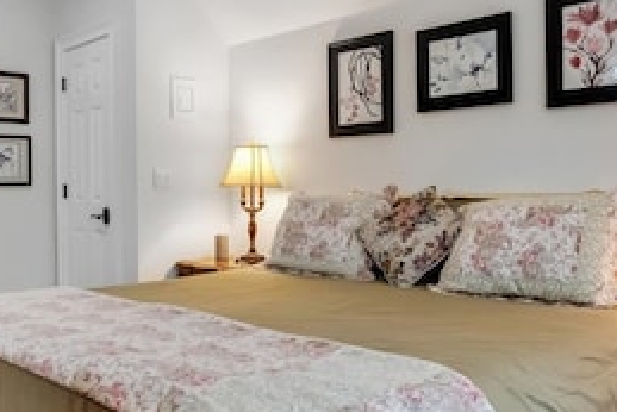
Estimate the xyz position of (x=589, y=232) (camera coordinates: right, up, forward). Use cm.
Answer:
(96, -9, 255)

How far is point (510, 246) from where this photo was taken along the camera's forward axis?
2.66 meters

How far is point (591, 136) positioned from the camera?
9.94 ft

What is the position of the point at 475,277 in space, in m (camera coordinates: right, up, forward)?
(0.61, -0.27, 2.70)

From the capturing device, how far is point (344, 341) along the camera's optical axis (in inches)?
72.7

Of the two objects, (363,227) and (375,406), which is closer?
(375,406)

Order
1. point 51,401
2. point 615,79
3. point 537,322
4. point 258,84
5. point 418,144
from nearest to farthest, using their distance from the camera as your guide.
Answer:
point 51,401 < point 537,322 < point 615,79 < point 418,144 < point 258,84

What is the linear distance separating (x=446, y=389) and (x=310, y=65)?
115 inches

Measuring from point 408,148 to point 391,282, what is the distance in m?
0.92

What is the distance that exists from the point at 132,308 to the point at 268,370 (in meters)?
0.90

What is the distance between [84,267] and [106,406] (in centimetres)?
321

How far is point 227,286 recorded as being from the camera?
2887 mm

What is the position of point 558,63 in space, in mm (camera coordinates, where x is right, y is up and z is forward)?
(1050, 613, 3096)

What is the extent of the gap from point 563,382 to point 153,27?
10.3ft

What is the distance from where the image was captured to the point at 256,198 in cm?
428

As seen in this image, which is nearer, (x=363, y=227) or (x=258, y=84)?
(x=363, y=227)

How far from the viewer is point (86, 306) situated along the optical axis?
230 centimetres

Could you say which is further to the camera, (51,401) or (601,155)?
(601,155)

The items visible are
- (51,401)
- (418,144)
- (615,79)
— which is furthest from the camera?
(418,144)

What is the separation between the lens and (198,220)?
14.3 ft

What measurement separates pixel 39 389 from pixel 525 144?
2.37 m

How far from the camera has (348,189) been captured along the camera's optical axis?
3918mm

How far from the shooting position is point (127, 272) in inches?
160
